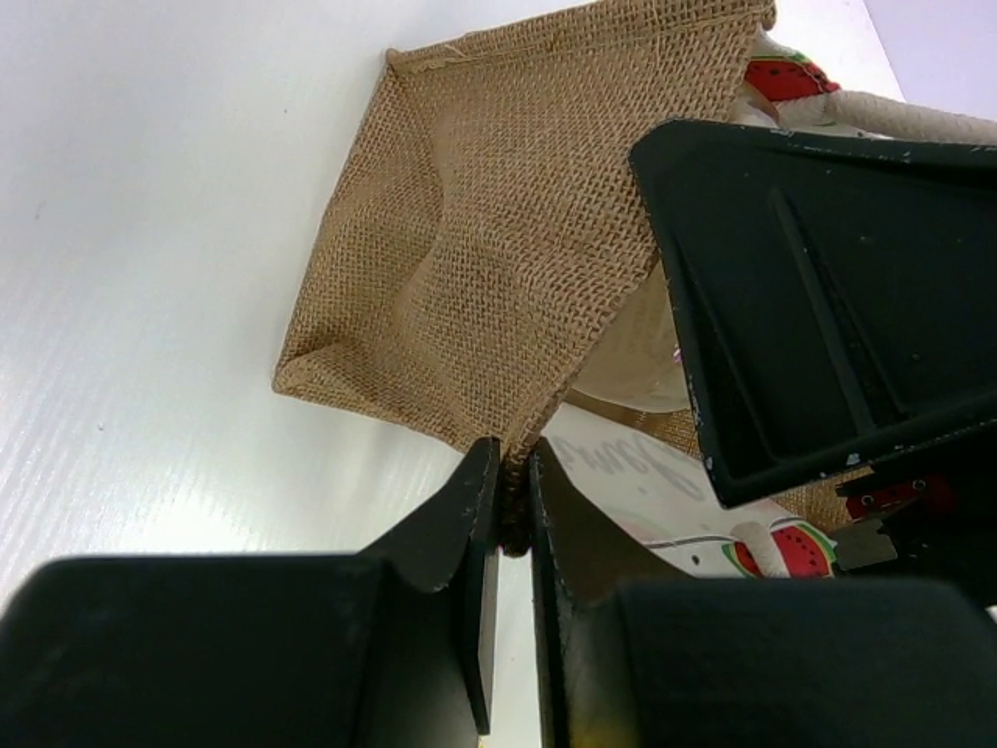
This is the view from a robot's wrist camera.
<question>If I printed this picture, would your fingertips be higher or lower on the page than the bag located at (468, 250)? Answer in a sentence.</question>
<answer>The fingertips are lower in the picture.</answer>
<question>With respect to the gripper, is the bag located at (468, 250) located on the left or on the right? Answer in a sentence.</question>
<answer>In the photo, the bag located at (468, 250) is found to the left of the gripper.</answer>
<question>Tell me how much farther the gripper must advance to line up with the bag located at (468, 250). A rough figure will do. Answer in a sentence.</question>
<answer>The gripper's remaining advance to be level with the bag located at (468, 250) is 5 cm.</answer>
